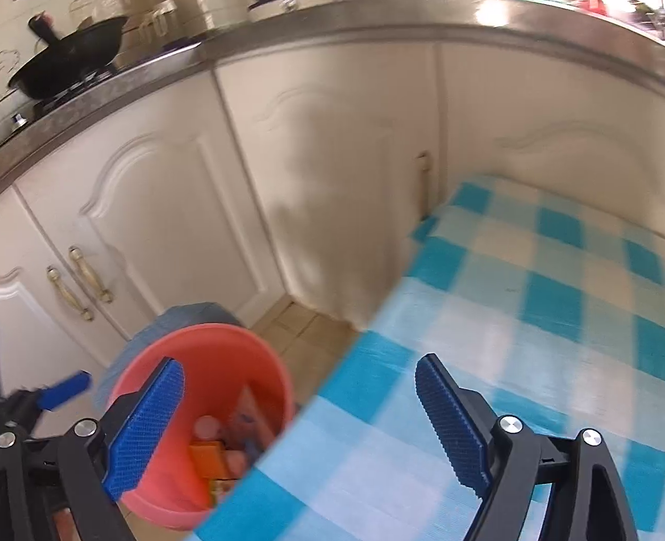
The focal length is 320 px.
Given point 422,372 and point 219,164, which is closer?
point 422,372

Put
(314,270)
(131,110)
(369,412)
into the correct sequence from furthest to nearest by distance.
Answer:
(314,270), (131,110), (369,412)

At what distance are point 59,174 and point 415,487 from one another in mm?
565

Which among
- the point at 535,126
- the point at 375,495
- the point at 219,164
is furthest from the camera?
the point at 219,164

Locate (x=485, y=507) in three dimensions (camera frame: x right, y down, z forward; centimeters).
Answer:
(3.2, 4.7, 4.6)

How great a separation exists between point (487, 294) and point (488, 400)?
0.085m

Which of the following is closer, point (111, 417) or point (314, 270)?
point (111, 417)

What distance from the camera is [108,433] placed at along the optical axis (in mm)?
61

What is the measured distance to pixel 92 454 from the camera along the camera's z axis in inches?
2.08

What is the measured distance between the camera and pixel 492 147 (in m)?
0.334

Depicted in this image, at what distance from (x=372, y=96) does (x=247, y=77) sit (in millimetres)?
241

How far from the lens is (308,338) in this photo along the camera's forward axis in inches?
35.64

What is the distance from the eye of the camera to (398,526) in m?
0.120

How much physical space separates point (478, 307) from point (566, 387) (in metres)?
0.089

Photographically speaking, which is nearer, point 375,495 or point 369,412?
point 375,495

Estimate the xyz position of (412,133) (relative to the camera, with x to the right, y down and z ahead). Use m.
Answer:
(0.108, -0.180, 0.389)

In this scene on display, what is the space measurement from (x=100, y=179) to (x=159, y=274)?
0.226m

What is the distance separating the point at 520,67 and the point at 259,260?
0.692m

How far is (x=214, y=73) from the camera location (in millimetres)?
502

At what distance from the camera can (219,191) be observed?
0.619 metres

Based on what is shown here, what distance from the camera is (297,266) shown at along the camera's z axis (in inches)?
31.46

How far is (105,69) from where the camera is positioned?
1.608ft

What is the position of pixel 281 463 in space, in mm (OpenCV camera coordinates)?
(-26, 107, 153)
